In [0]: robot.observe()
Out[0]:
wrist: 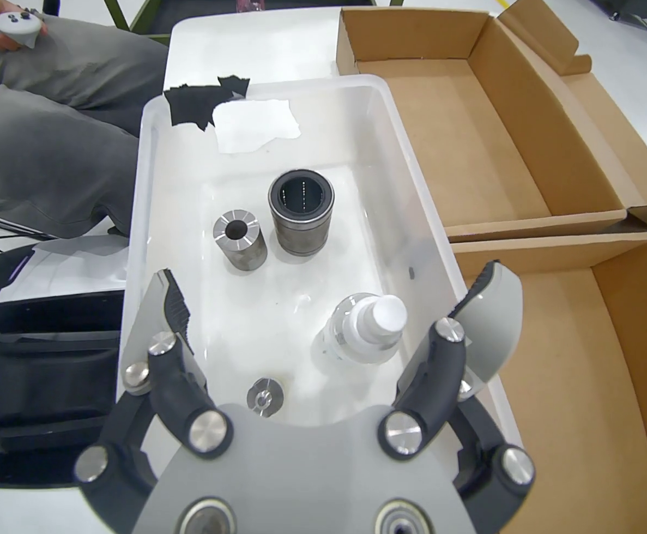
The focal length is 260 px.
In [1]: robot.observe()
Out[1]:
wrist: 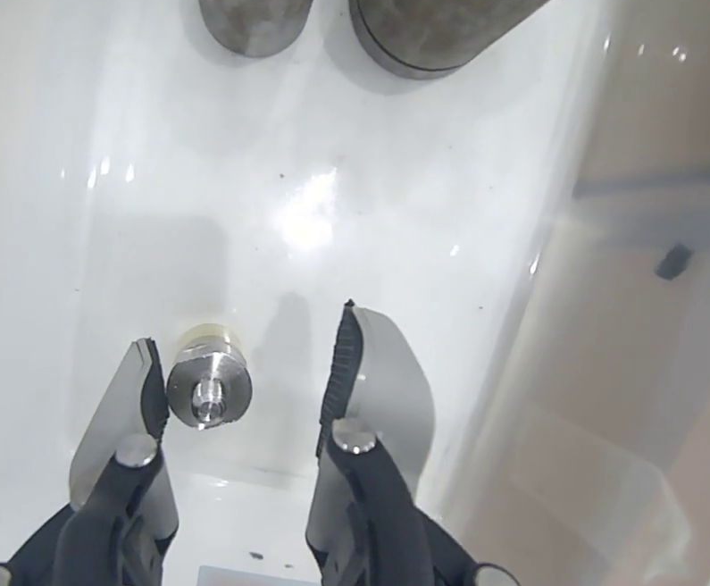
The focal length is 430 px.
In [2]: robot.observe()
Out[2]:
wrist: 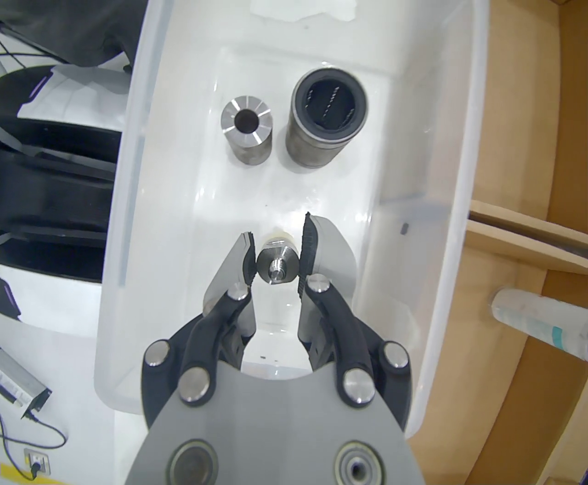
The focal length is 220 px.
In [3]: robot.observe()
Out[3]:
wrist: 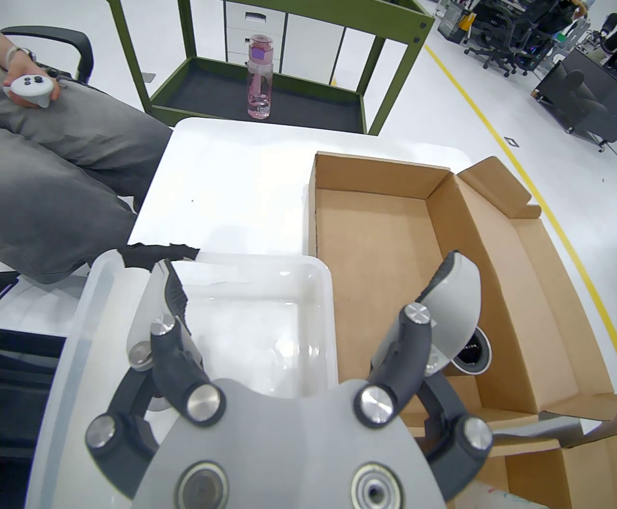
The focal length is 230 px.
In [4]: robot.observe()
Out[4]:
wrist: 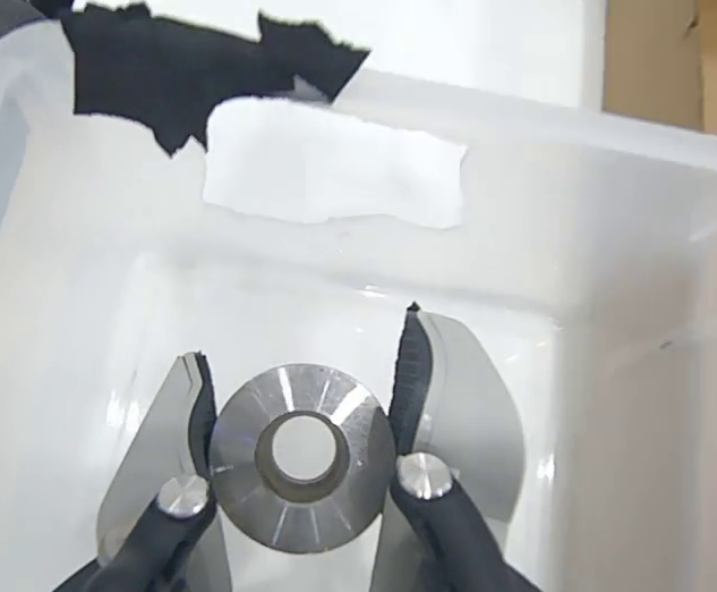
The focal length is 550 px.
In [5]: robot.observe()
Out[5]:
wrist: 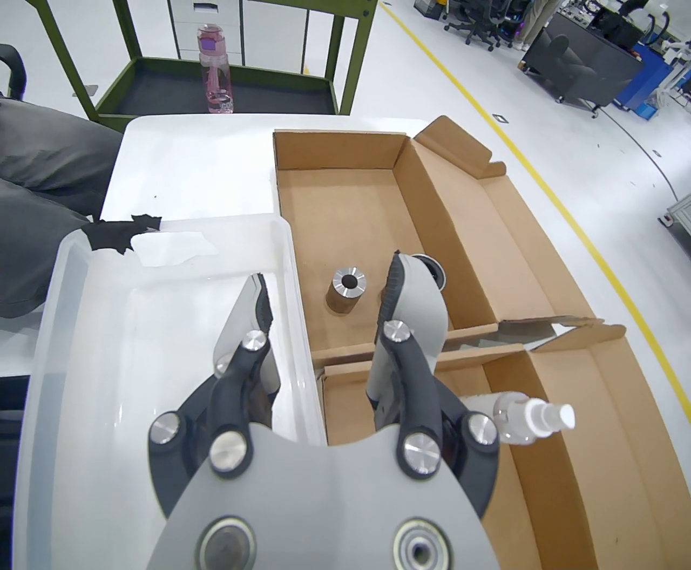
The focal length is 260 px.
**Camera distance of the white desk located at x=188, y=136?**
0.432 m

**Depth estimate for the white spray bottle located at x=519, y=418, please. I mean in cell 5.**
0.181 m

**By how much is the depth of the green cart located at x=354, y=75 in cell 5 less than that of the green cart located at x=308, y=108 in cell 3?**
0.234 m

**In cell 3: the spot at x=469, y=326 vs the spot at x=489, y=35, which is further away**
The spot at x=489, y=35

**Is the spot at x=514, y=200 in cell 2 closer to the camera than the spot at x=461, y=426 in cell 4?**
No

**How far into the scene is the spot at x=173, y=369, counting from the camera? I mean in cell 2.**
0.068 m

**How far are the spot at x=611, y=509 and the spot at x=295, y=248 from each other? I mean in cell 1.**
0.129 m

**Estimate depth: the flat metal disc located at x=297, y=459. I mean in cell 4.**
0.109 m

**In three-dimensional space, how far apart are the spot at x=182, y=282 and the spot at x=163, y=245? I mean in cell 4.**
0.016 m

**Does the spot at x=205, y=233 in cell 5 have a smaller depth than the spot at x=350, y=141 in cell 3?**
Yes

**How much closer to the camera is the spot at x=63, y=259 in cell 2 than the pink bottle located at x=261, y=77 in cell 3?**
0.180 m

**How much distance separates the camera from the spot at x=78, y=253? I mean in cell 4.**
0.202 m

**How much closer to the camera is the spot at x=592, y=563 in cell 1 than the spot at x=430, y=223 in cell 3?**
0.240 m

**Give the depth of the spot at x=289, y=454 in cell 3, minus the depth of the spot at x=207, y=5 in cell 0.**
-0.652 m

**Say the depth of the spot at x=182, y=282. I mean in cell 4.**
0.209 m

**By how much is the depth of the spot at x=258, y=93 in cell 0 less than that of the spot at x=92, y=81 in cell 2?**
0.218 m

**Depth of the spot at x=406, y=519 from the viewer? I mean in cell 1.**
0.074 m

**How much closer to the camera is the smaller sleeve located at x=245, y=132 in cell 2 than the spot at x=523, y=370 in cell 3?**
0.043 m

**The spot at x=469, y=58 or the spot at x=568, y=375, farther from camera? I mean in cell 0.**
The spot at x=469, y=58

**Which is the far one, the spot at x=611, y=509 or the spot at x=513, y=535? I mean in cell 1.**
The spot at x=513, y=535

